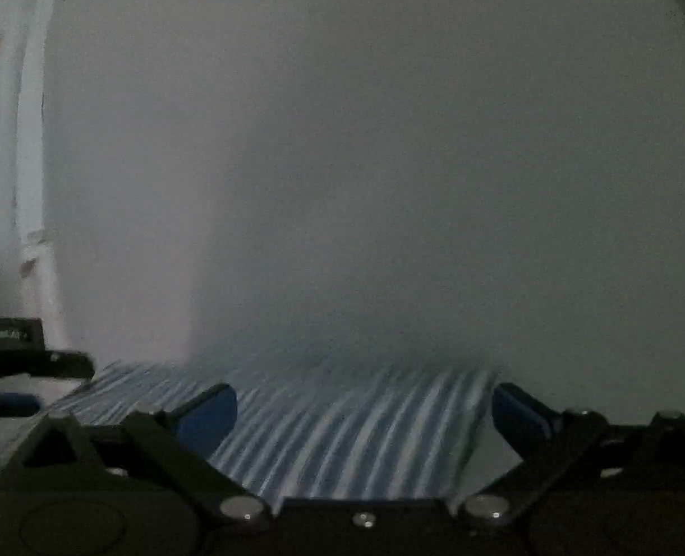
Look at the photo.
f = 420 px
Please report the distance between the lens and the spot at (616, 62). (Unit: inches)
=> 7.2 inches
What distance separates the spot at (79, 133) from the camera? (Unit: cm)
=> 40.8 centimetres
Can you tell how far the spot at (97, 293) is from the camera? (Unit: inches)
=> 16.3 inches
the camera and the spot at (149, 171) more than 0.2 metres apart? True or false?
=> True
